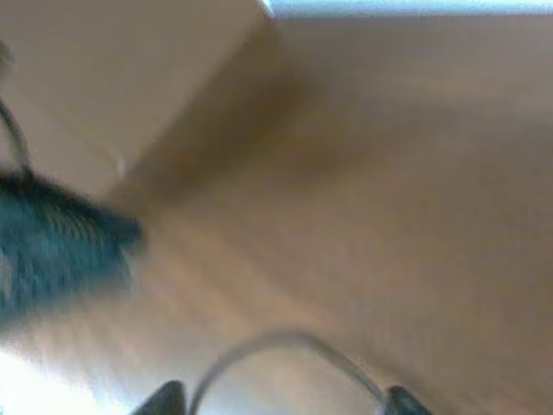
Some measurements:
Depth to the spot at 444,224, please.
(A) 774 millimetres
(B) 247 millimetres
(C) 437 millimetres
C
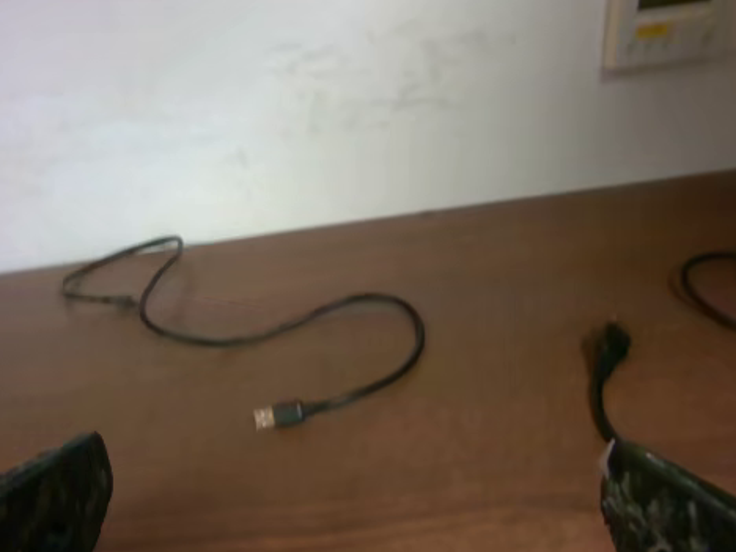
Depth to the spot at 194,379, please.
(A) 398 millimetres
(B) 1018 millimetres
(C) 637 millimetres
A
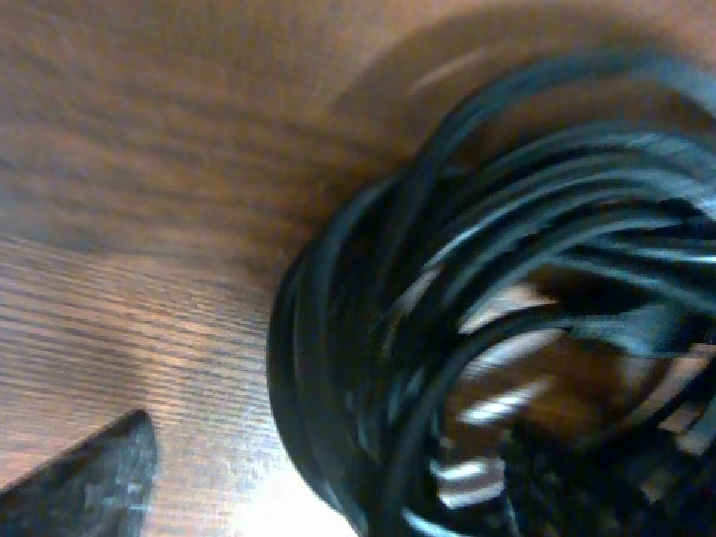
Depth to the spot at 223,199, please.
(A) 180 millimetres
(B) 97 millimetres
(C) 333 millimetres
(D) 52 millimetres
B
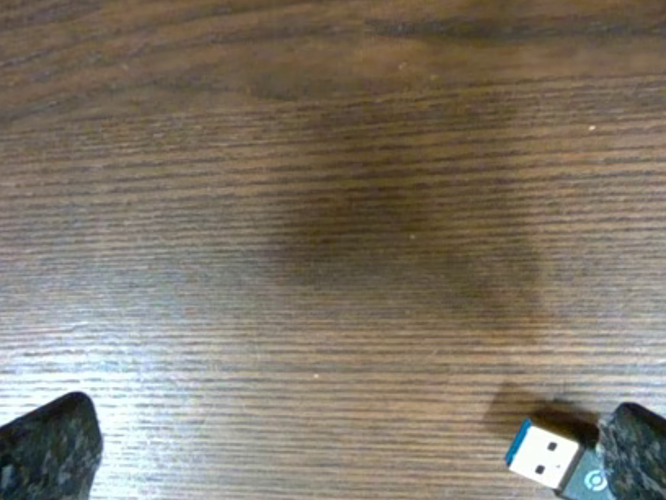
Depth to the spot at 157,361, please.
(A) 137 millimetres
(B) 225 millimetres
A
